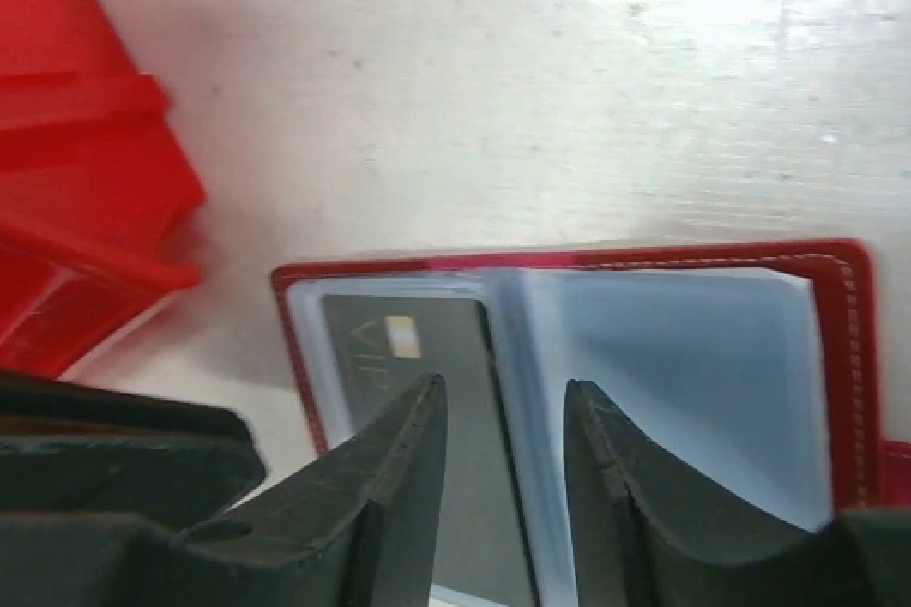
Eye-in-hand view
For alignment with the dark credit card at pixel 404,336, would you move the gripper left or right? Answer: I'd say left.
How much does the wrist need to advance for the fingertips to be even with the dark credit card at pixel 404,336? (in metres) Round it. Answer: Close to 0.03 metres.
